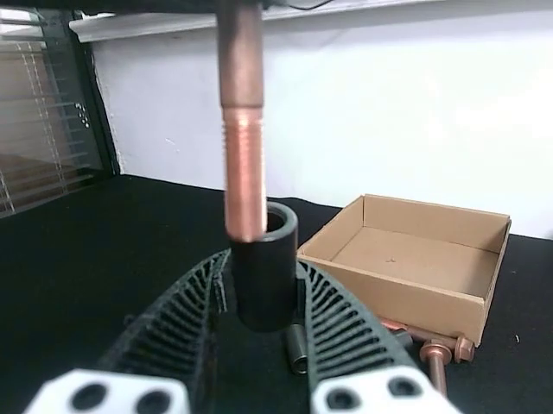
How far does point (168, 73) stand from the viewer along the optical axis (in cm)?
60.7

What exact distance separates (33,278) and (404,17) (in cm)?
47.9

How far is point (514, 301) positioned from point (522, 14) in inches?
10.15

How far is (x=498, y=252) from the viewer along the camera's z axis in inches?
15.20

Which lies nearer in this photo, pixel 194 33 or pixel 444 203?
pixel 444 203

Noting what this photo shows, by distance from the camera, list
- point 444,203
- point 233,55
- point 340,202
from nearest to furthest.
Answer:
point 233,55 < point 444,203 < point 340,202

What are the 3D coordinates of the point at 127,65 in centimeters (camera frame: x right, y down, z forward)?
(-26.4, -23.4, 64.8)

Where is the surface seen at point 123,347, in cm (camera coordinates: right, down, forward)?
(-3.5, 3.0, 8.5)

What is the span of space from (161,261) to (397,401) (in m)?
0.393

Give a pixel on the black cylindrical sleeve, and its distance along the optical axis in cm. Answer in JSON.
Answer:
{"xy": [263, 293], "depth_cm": 11.1}

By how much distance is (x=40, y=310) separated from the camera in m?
0.365

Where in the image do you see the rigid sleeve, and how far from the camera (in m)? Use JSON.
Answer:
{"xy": [263, 272], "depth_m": 0.106}

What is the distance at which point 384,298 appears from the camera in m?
0.308

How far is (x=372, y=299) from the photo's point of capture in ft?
1.032

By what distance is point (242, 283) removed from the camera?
0.364 ft

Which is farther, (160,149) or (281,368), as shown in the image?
(160,149)

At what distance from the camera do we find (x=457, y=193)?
0.445 metres

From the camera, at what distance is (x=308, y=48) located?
47.4 cm

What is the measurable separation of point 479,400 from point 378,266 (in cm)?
15.6
